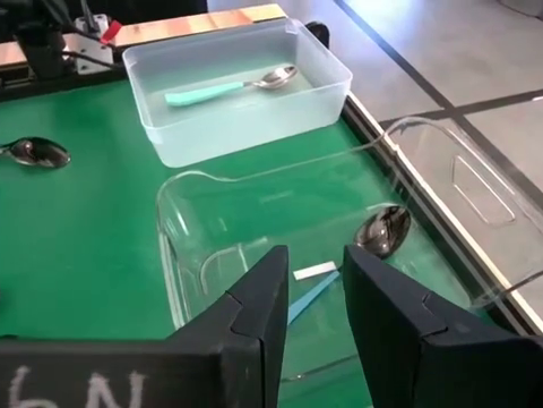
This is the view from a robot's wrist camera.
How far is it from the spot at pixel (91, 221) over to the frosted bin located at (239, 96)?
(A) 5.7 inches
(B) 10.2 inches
(B)
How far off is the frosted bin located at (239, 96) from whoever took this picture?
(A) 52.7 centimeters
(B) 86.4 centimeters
(A)
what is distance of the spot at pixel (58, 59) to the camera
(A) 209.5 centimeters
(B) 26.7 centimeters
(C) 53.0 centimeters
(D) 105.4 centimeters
(C)
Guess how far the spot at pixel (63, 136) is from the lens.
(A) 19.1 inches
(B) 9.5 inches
(A)
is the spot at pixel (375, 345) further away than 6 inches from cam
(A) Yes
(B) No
(B)
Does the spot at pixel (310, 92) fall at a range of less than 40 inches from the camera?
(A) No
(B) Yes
(B)
